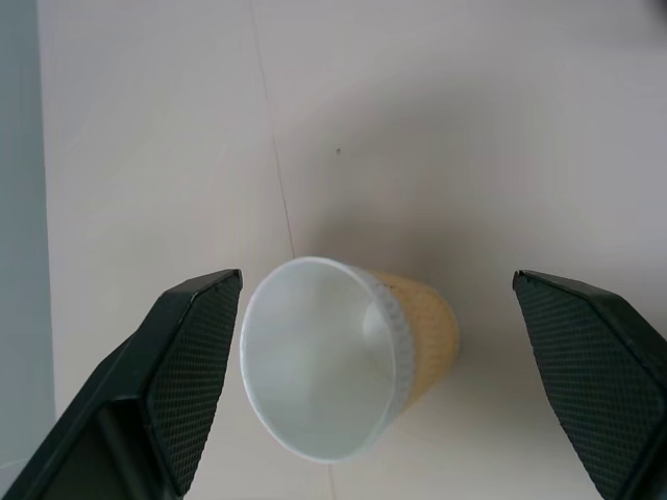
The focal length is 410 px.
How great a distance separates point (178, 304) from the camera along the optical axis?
0.235ft

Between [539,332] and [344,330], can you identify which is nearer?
[539,332]

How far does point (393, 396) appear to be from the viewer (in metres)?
0.140

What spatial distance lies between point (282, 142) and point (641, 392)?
0.264 m

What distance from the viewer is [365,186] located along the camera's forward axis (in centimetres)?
25.0

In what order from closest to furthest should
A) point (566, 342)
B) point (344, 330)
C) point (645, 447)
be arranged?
point (645, 447) → point (566, 342) → point (344, 330)

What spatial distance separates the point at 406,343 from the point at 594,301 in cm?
7.8

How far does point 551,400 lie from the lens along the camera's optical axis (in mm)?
89

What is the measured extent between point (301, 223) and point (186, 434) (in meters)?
0.218

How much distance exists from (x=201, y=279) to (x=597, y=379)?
0.258 ft

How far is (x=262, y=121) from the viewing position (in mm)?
306

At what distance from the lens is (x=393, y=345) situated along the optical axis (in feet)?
0.452

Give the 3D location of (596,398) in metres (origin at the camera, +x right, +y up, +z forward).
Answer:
(0.047, -0.026, 0.073)

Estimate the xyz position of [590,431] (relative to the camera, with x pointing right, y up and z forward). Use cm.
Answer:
(4.7, -3.3, 7.5)

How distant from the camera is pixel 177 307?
7.1 centimetres

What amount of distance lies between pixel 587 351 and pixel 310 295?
12.1 centimetres

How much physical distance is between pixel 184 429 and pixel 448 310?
0.532ft

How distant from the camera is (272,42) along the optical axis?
30.1 centimetres

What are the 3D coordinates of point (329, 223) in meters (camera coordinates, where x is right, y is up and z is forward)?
(-0.002, 0.018, 0.267)

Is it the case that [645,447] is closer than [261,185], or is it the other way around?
[645,447]

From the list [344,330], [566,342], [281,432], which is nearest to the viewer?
[566,342]

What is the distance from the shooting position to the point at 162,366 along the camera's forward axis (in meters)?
0.062

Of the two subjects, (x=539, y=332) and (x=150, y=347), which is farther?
(x=539, y=332)
